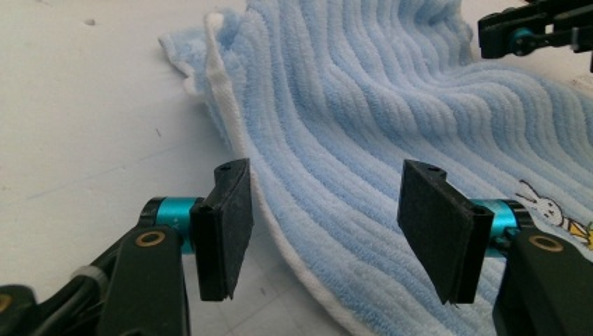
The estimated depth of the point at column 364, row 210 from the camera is 4.9 in.
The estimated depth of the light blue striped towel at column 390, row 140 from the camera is 6.4 in.
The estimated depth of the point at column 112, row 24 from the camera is 7.5 in.
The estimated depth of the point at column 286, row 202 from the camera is 4.6 in.
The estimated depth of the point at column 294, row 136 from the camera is 5.7 in.
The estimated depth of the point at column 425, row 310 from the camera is 3.8 in.
